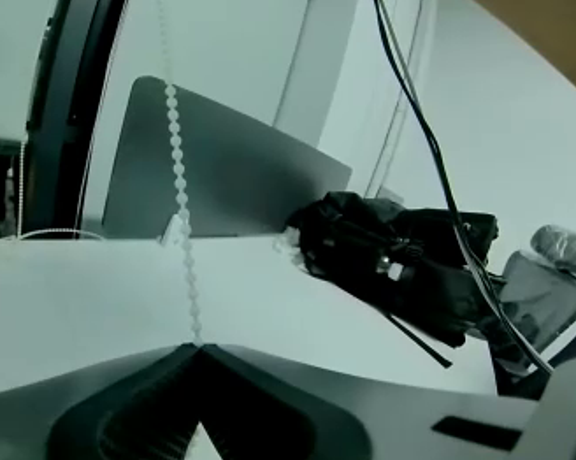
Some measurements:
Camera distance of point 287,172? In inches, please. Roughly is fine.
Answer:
24 inches.
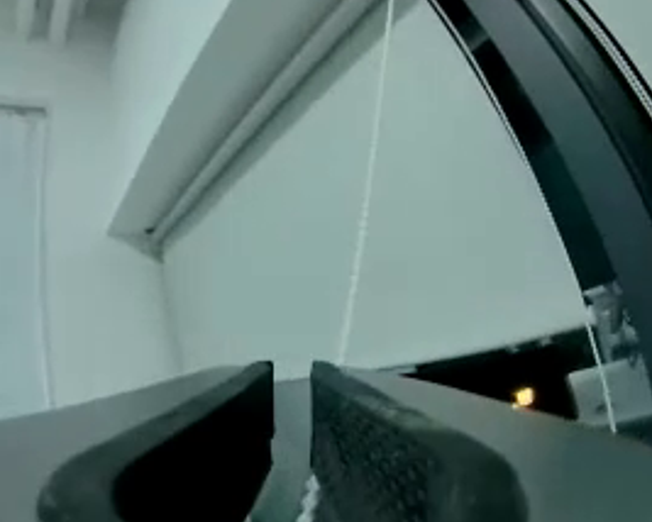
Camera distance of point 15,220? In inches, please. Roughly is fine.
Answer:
43 inches.
